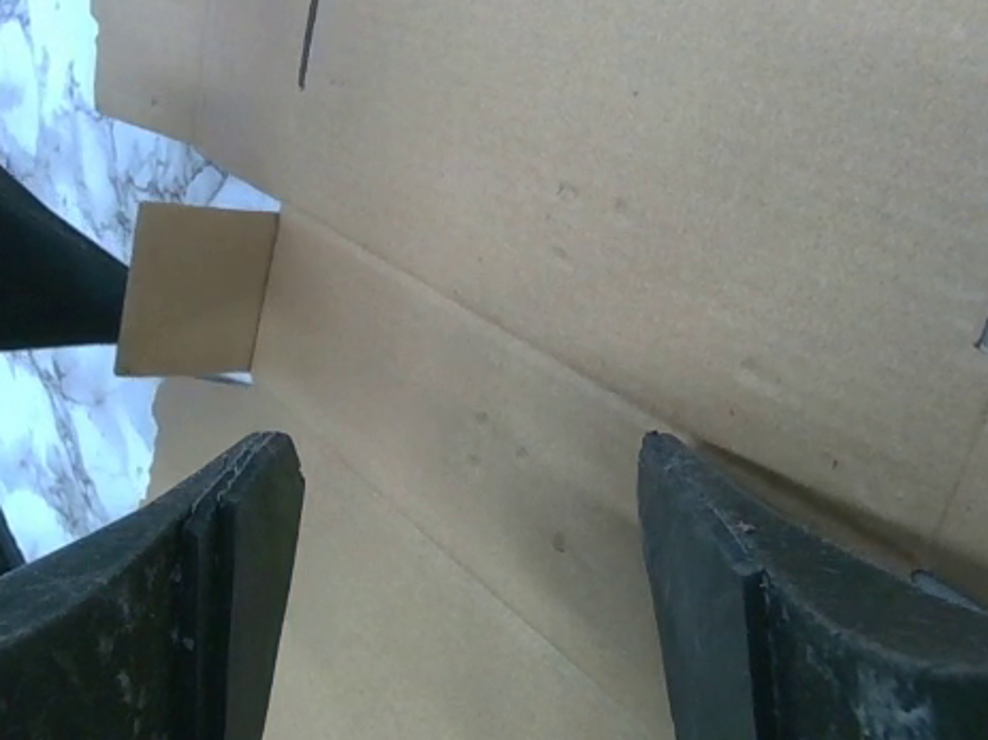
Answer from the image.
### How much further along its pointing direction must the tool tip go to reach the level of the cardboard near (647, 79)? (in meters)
0.052 m or so.

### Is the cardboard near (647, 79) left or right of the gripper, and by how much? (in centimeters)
Approximately 3.0 cm to the right.

